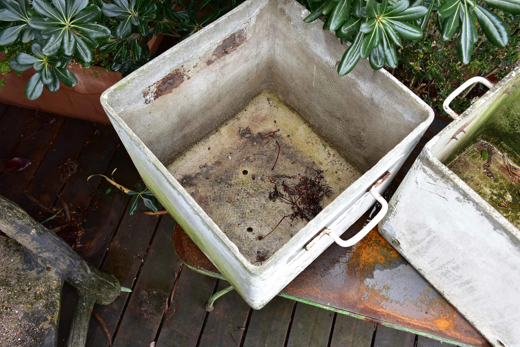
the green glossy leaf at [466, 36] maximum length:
0.086 m
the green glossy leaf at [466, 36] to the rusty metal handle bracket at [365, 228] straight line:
0.323 m
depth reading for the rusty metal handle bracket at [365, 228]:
0.844 m
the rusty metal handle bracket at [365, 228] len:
0.177 m
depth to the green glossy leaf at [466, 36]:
0.801 m
